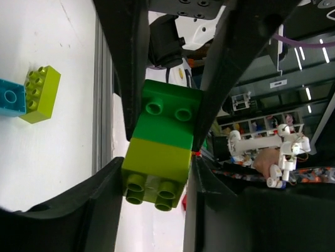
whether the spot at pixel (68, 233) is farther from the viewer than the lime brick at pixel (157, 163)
no
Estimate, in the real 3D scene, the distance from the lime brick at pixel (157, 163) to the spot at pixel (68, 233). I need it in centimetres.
~6.4 cm
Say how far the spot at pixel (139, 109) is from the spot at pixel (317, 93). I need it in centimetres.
~528.2 cm
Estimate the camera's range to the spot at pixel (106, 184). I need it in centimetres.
~9.7 cm
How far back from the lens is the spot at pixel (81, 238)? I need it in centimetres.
~7.1 cm
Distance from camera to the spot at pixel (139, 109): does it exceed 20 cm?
no
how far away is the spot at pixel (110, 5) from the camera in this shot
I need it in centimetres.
~9.2 cm
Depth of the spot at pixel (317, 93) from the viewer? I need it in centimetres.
~461.4 cm
